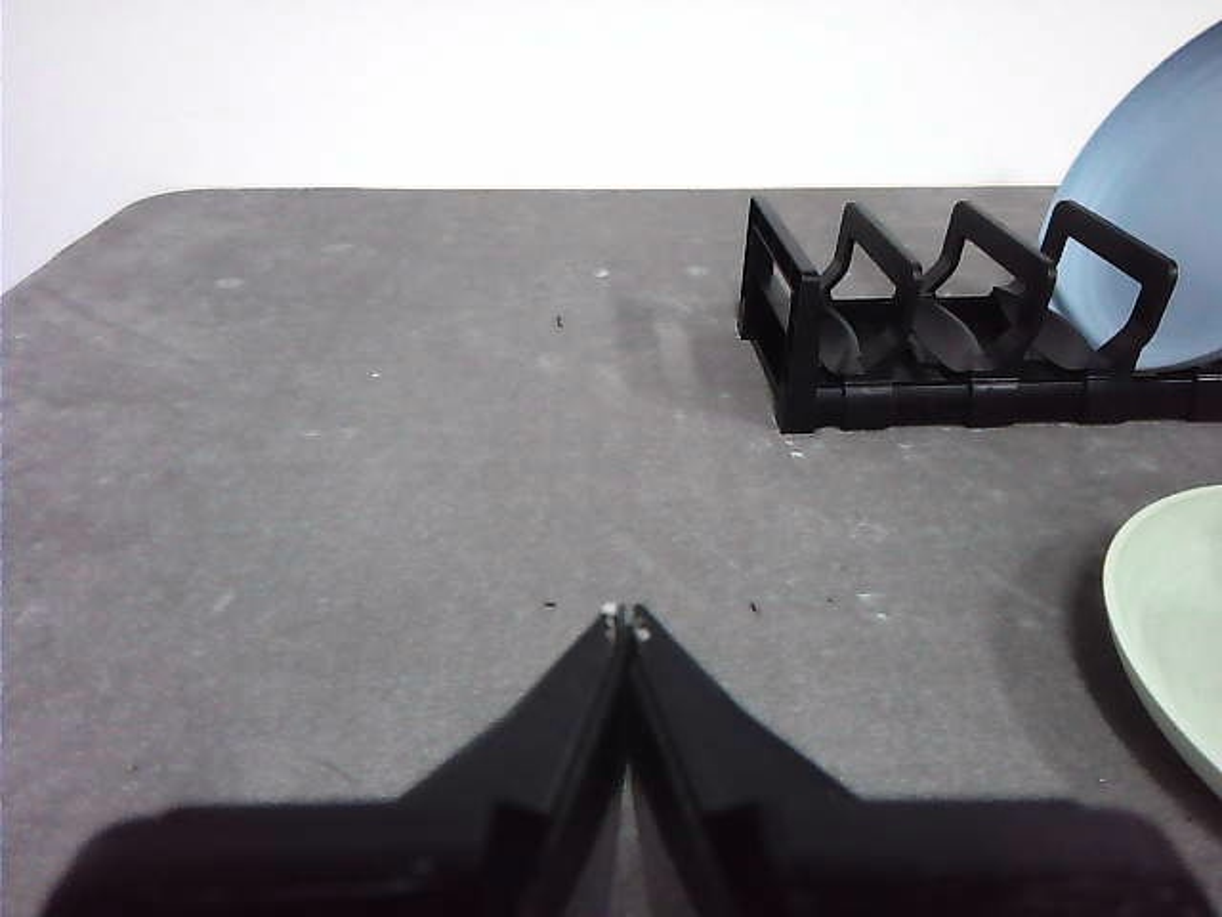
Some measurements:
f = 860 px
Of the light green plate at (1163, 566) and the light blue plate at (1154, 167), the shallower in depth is the light green plate.
